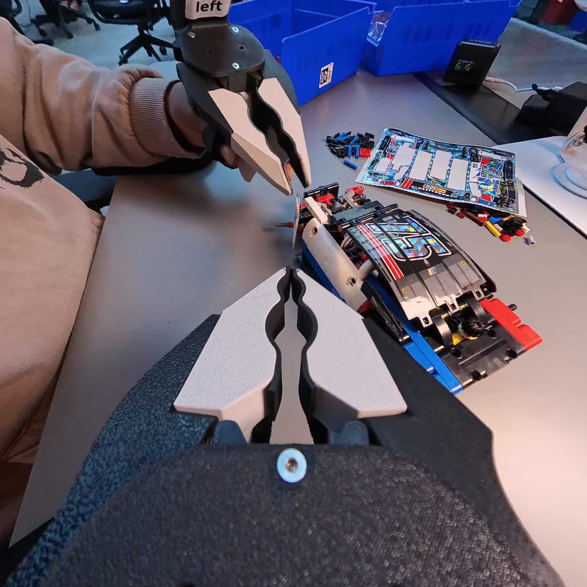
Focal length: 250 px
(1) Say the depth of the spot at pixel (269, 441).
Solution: ~0.178 meters
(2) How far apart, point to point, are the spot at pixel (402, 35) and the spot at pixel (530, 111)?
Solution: ~0.279 meters
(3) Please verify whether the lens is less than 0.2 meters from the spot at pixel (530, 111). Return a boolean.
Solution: false
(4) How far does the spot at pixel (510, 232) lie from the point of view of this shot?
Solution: ~0.281 meters
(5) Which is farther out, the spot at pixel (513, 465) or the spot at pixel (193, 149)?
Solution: the spot at pixel (193, 149)
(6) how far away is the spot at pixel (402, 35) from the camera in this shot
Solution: ~0.482 meters
